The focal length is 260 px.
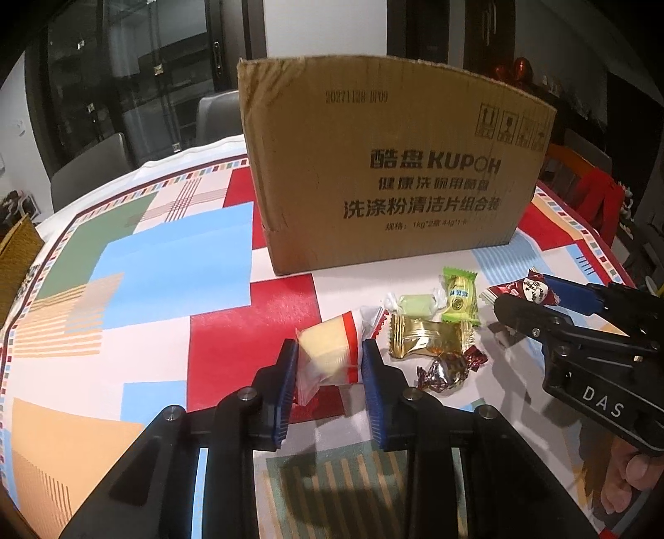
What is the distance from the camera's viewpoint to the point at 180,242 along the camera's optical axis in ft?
0.754

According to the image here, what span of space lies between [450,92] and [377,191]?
7.8cm

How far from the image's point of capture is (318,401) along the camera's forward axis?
0.132 metres

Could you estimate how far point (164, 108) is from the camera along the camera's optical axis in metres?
0.919

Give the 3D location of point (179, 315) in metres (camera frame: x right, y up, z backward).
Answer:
(-0.114, -0.025, -0.170)

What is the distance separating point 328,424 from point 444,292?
0.402 feet

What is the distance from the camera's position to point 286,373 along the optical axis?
0.089 metres

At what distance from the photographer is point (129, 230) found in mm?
261

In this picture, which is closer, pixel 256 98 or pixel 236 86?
pixel 256 98

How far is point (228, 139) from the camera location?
472 millimetres

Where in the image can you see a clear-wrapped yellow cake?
[326,350]

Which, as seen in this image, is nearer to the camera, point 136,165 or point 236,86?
point 236,86

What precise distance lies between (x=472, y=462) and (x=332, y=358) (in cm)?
7.2

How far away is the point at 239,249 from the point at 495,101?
230 millimetres

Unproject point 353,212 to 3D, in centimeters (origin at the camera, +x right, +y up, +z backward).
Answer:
(1.5, 4.4, -15.6)

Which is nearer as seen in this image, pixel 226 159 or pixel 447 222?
pixel 447 222

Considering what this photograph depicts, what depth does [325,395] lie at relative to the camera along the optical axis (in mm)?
134

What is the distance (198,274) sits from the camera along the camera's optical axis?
197 millimetres
